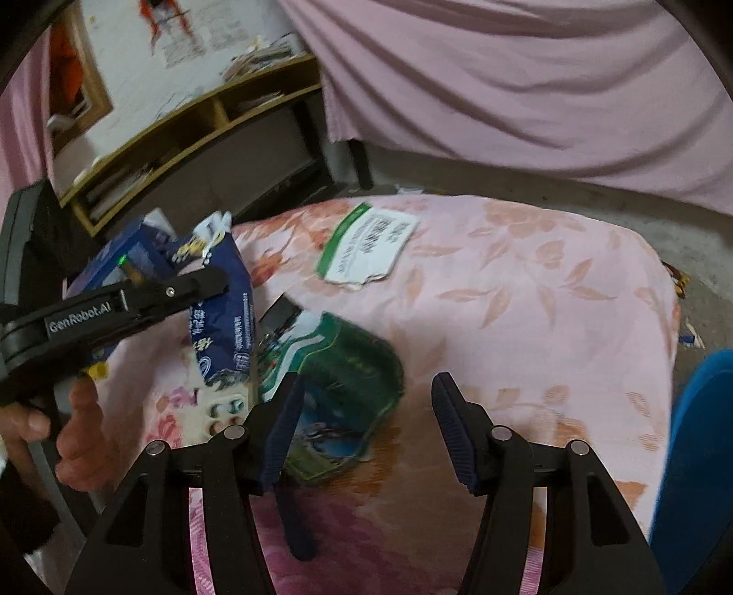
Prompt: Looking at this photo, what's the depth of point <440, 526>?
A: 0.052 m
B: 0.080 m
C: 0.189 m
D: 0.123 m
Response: B: 0.080 m

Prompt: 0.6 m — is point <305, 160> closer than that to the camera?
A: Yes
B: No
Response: B: No

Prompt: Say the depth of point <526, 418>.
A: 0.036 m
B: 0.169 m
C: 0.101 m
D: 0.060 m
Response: C: 0.101 m

